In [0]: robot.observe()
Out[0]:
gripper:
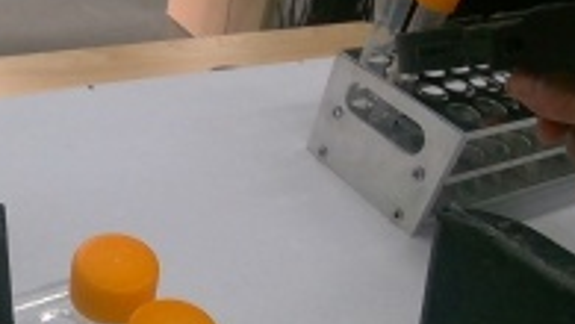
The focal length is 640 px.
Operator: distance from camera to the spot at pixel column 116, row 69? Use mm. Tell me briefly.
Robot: 538 millimeters, roughly.
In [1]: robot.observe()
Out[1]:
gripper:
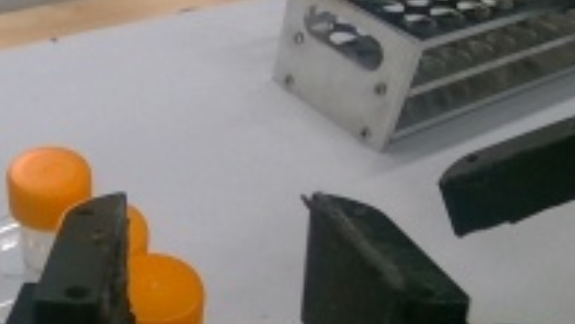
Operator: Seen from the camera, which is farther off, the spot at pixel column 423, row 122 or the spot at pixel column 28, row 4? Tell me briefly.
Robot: Farther: the spot at pixel column 28, row 4
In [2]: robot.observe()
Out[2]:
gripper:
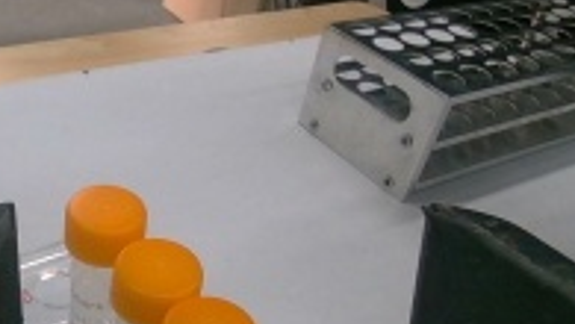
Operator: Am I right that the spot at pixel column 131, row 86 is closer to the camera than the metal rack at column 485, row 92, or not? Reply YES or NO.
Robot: NO
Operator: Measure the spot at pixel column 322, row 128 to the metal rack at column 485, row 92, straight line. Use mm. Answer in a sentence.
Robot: I'd say 105 millimeters.
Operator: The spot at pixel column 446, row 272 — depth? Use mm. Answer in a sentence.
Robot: It's about 101 millimeters away.
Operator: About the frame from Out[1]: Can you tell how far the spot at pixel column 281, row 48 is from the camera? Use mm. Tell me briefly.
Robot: Looks like 446 millimeters.
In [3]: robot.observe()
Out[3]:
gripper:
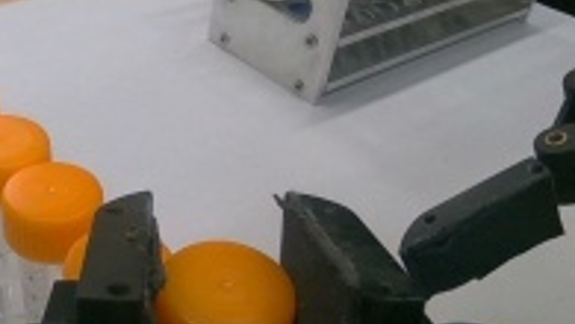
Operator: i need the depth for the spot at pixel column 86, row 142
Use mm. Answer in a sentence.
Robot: That's 338 millimeters.
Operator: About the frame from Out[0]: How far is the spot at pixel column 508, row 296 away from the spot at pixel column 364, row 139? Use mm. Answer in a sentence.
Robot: My estimate is 329 millimeters.
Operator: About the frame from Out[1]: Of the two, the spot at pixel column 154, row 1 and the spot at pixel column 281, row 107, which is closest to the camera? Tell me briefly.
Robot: the spot at pixel column 281, row 107
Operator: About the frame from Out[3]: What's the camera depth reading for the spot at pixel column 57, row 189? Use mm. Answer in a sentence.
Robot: The camera is 123 millimeters from the spot at pixel column 57, row 189.
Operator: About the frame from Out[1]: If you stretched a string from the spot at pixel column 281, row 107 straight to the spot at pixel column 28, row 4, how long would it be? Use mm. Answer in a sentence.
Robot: My estimate is 1950 millimeters.
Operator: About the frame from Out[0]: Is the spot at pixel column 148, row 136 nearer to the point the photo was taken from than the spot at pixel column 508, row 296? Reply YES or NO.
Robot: NO
